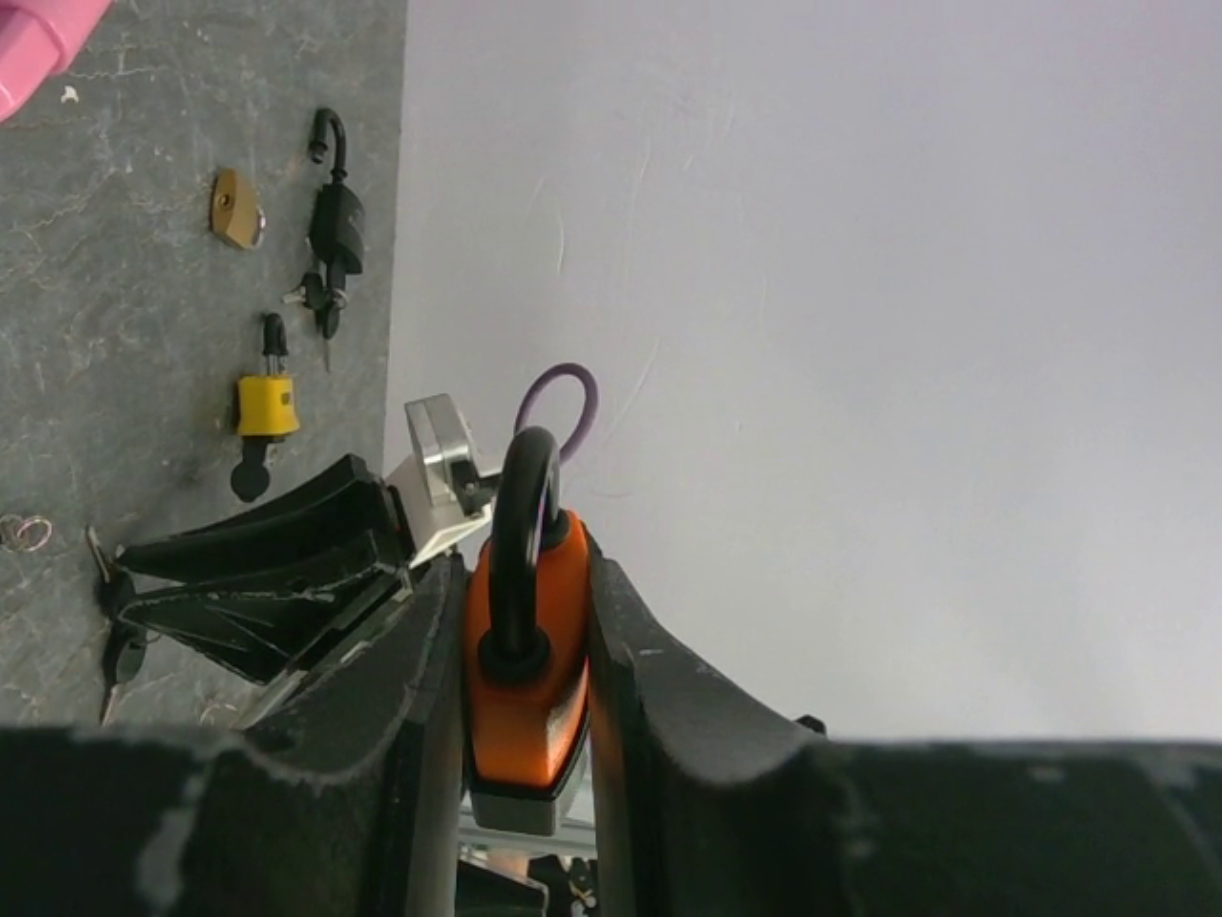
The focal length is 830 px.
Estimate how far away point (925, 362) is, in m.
0.844
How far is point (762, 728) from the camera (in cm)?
7.2
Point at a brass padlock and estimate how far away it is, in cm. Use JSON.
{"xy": [237, 211], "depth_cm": 45.9}
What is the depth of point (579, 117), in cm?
83.3
